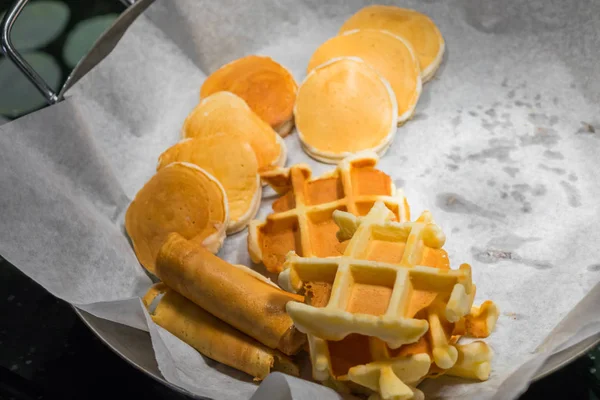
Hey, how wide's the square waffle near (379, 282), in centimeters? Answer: 9.0 cm
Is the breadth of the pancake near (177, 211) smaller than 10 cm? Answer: Yep
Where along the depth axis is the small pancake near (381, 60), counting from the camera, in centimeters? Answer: 62.6 cm
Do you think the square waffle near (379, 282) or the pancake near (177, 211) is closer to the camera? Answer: The square waffle
